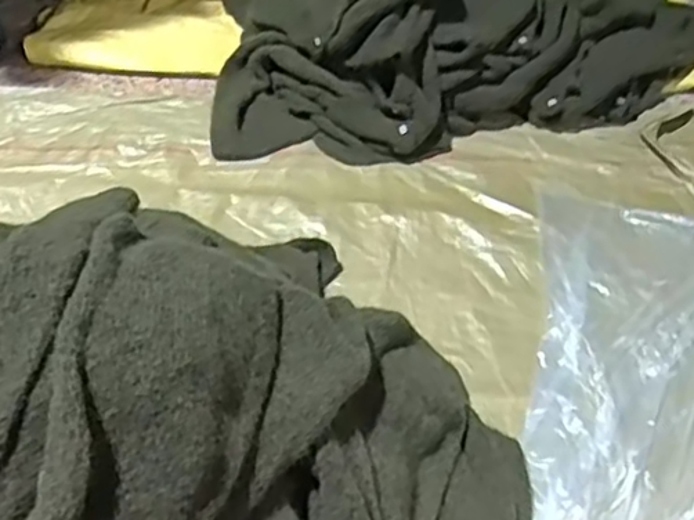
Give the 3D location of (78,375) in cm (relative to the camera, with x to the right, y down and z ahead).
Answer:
(-18.9, 8.1, 55.6)

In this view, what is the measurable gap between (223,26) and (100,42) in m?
0.229

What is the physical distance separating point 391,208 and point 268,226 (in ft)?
0.652

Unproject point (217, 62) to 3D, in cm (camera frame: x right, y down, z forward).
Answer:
(-23.7, -36.2, 145.6)

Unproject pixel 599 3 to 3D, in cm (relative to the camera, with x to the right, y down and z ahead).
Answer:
(44.4, -45.1, 139.3)

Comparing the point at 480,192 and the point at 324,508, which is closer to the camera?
the point at 324,508

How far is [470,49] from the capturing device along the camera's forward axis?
4.189 feet

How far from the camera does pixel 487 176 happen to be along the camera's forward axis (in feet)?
4.335

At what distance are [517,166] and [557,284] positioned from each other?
0.269 meters

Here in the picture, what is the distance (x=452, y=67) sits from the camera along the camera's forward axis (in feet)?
4.219

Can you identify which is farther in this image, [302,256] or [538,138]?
[538,138]

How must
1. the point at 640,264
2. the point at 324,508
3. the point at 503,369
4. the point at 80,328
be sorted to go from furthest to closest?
the point at 640,264 > the point at 503,369 > the point at 324,508 > the point at 80,328

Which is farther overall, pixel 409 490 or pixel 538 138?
pixel 538 138

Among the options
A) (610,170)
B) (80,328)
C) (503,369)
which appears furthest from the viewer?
(610,170)

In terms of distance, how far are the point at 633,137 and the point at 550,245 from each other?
301 millimetres

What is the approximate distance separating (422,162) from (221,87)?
1.215 ft

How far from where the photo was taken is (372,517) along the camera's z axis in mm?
759

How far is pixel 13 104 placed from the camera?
4.503 ft

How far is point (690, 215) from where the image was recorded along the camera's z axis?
1.271 metres

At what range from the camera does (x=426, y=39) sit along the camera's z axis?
1285mm

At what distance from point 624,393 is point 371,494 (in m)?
0.431

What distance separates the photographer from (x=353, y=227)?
1230 mm

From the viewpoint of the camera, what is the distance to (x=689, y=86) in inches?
57.05
